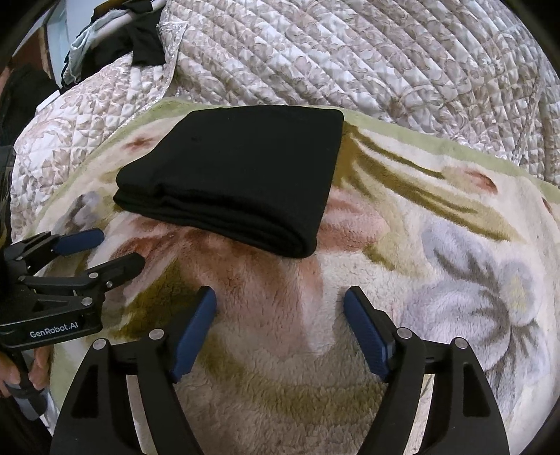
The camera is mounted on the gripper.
I'd like the distance from the camera to the point at (254,160).
[A] 0.15 meters [B] 0.27 meters
A
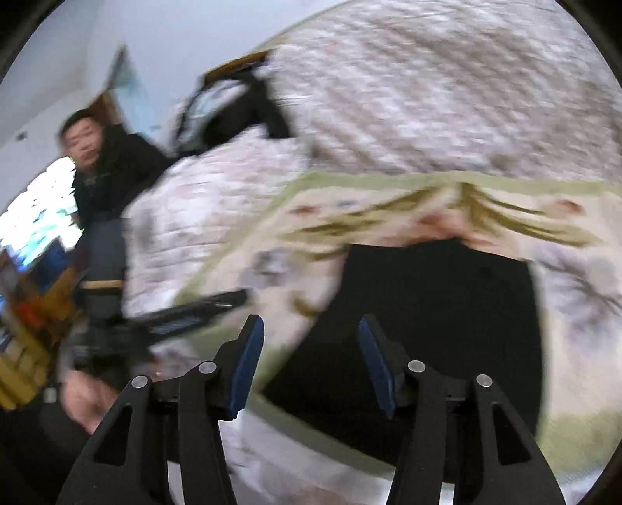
I'd like the distance from the camera to the point at (283,178).
[A] 1.17 meters [B] 0.56 meters
B
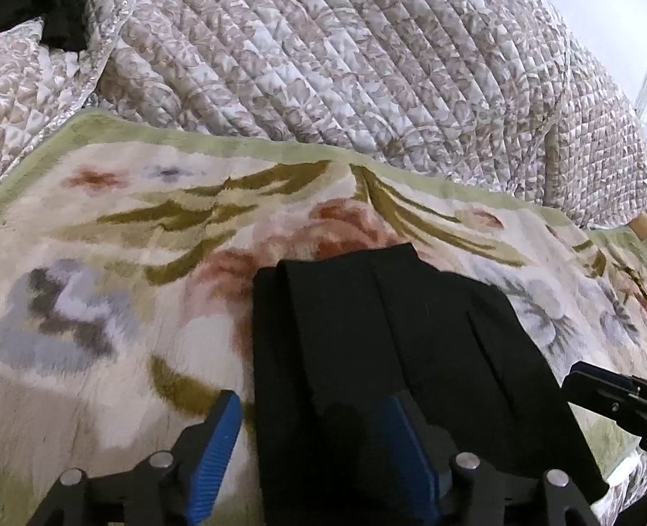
I'd like the distance from the camera to the point at (520,488).
[A] 0.03 meters [B] 0.06 meters [C] 0.02 meters
B
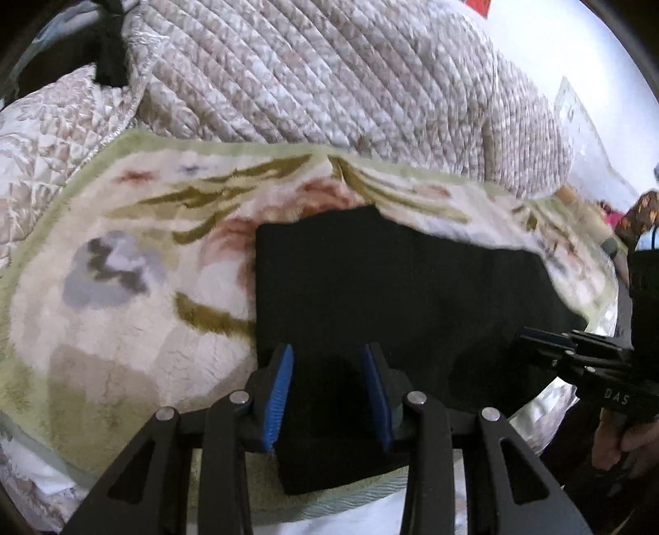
I'd like the distance from the camera to the point at (415,93).
[A] 0.81 meters [B] 1.63 meters [C] 0.40 meters
C
